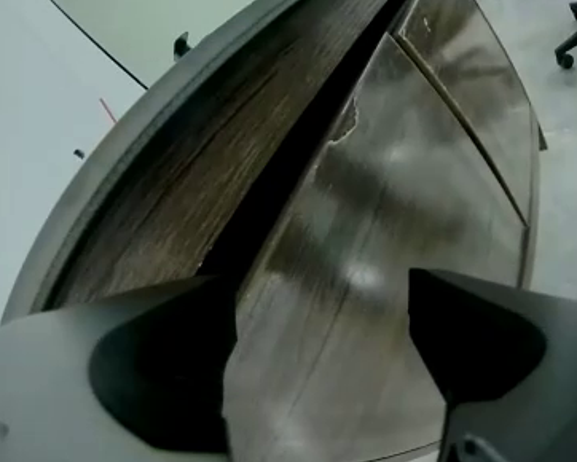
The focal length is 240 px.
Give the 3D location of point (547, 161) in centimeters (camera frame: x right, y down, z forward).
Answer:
(84.0, -16.4, 49.6)

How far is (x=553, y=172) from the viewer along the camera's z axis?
0.475m

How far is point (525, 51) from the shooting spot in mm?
600

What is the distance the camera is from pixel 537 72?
541 millimetres

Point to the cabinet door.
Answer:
(361, 231)

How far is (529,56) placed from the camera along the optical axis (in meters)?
0.575

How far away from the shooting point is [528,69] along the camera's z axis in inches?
22.99

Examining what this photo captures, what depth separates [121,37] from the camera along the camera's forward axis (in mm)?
550

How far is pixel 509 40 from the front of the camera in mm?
689

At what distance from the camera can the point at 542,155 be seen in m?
0.514
